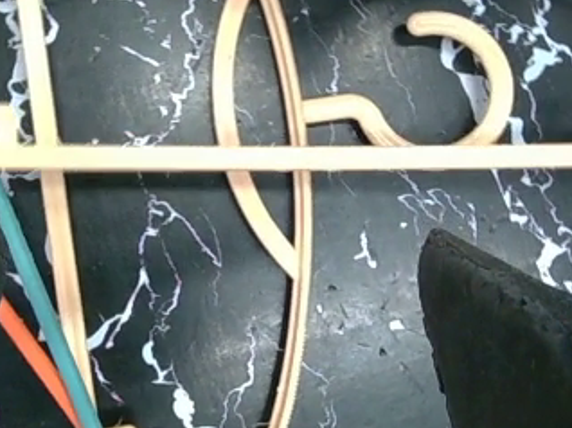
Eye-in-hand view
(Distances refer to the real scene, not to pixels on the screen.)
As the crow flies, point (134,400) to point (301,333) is 3.0 inches.
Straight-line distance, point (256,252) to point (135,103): 3.2 inches.
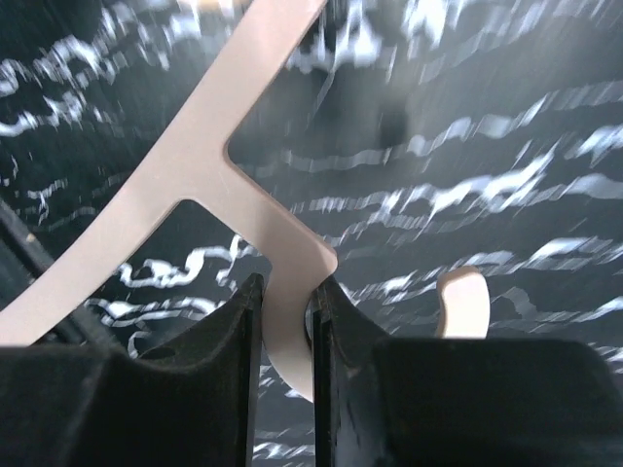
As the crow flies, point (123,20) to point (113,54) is 0.7 inches.
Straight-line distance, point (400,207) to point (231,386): 6.7 inches.
